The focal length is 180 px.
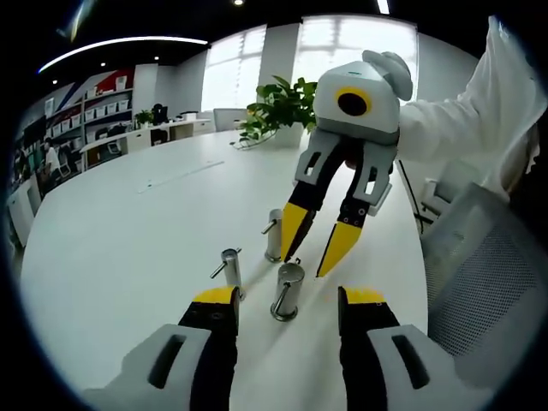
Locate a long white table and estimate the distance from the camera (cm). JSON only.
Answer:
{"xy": [129, 223], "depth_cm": 23.2}

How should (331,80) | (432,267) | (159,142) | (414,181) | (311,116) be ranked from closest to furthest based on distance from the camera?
(331,80)
(432,267)
(311,116)
(414,181)
(159,142)

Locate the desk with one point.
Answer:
[129, 241]

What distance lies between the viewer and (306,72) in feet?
6.889

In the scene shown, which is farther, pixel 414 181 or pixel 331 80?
pixel 414 181

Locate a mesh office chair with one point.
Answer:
[479,283]

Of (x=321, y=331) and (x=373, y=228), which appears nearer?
(x=321, y=331)

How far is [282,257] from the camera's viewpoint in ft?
0.489

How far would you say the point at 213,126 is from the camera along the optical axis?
292.2 centimetres

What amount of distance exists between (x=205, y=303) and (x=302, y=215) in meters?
0.100

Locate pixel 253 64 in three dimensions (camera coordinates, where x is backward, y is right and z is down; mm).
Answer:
(-2461, -585, -2596)

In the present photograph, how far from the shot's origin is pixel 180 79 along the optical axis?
3442mm

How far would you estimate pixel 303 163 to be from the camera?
0.164m

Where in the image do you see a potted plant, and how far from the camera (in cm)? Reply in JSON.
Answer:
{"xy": [278, 106], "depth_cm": 74.1}

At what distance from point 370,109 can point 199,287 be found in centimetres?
23.1

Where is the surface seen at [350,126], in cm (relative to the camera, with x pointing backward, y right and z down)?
(-14.0, 5.7, -7.2)

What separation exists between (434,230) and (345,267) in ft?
0.720

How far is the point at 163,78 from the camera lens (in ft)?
10.701

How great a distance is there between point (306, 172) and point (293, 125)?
2.297 ft

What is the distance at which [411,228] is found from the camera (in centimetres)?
32.4

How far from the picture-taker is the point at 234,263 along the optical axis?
137 millimetres
